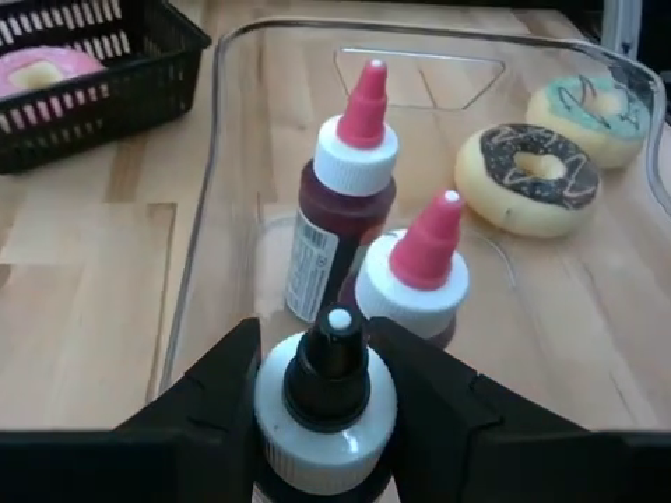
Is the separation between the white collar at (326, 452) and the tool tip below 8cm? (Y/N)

Y

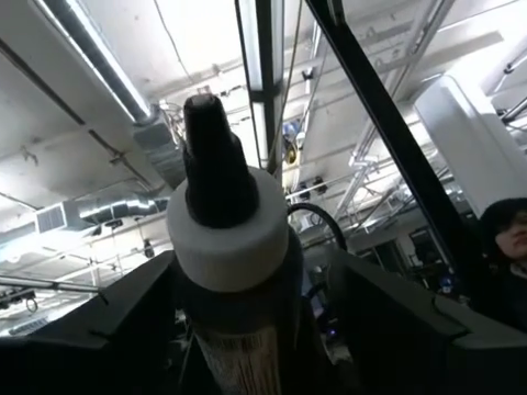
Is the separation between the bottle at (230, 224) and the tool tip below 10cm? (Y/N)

Y

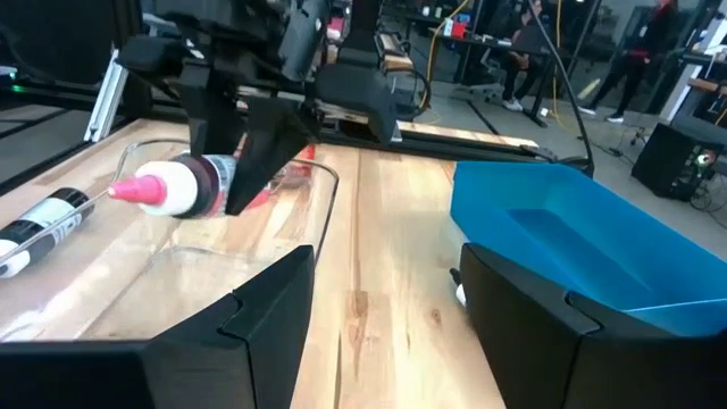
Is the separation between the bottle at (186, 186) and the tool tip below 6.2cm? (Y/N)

N

